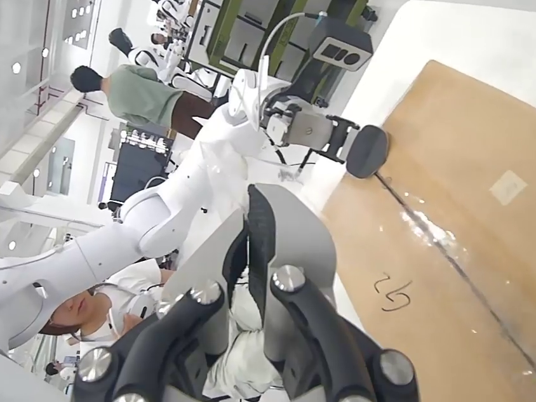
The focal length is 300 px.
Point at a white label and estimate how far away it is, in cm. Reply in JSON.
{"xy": [509, 185], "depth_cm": 20.4}
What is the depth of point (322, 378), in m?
0.064
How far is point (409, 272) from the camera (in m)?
0.272
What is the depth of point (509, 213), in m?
0.201
